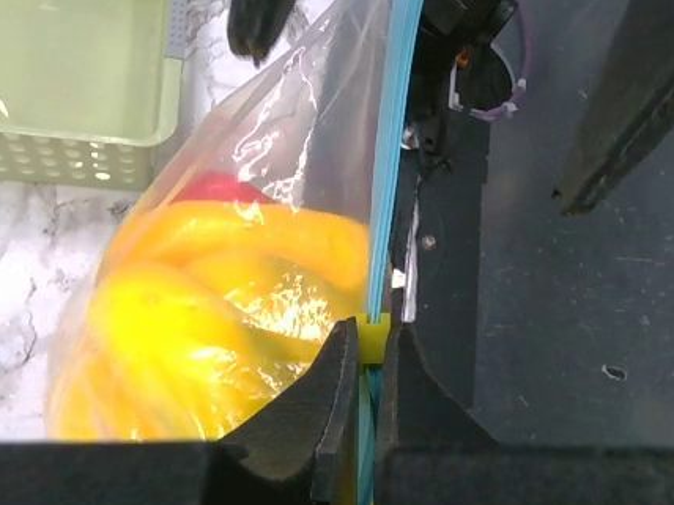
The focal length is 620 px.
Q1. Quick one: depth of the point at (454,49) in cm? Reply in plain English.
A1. 50.9 cm or so.

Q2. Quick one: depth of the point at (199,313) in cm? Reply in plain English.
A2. 16.0 cm or so.

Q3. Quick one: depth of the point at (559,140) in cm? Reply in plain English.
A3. 58.5 cm or so.

